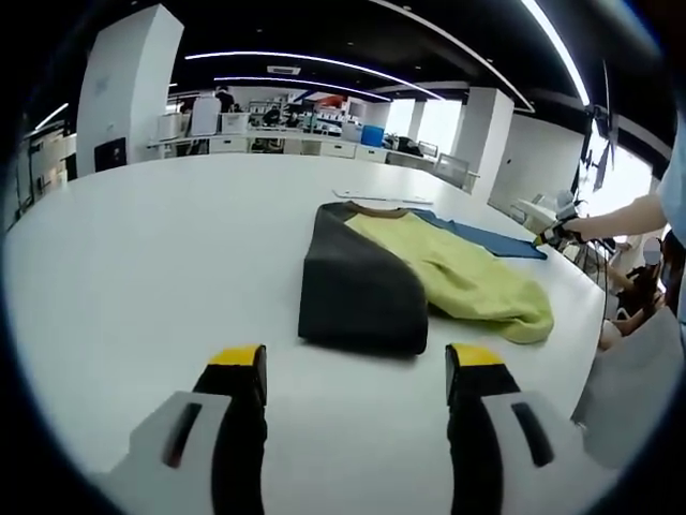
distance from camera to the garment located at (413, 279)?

around 21.4 centimetres

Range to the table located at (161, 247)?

around 24.5 centimetres

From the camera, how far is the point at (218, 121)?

around 163.8 centimetres

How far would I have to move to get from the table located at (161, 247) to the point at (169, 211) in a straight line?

around 15.3 centimetres

